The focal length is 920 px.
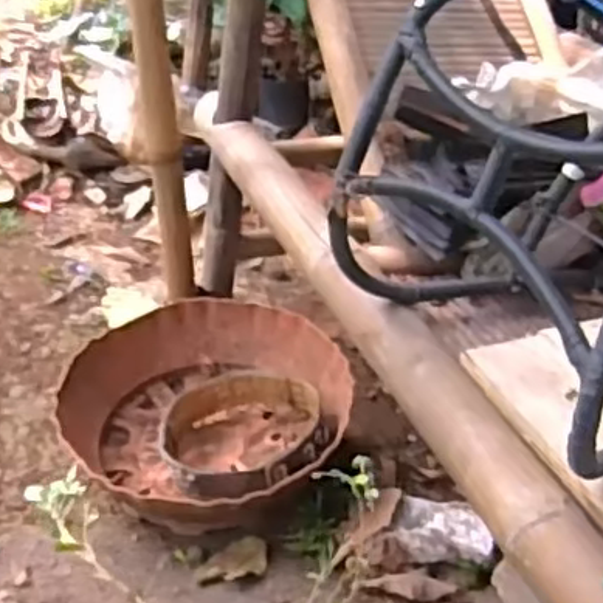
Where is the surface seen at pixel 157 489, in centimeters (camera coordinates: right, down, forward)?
(-18.8, 24.5, 119.2)

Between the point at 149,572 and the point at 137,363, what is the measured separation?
335 mm

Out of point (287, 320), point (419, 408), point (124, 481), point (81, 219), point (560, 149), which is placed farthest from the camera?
point (81, 219)

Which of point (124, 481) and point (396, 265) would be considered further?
point (124, 481)

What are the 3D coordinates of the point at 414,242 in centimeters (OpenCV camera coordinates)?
(13.3, -6.9, 108.1)

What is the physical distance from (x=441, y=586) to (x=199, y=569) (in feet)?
0.95

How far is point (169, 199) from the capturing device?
4.275ft

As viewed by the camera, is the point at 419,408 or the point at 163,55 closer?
the point at 419,408

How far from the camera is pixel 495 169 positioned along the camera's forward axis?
28.65 inches

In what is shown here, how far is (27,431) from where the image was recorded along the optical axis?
133.9 centimetres

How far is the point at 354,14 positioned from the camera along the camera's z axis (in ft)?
4.09

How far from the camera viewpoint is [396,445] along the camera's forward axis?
50.56 inches

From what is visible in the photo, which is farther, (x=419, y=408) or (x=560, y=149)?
(x=419, y=408)

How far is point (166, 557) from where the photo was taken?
3.685 feet

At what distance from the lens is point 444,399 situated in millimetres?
860

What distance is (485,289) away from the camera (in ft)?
3.52

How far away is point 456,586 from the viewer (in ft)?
3.61

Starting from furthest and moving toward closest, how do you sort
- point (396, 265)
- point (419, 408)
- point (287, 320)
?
point (287, 320) → point (396, 265) → point (419, 408)

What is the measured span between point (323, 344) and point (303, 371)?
68mm

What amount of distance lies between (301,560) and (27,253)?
2.919ft

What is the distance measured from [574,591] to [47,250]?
1.26 meters

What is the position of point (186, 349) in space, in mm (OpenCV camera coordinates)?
(-170, 72, 1368)

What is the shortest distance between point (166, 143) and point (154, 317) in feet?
0.84
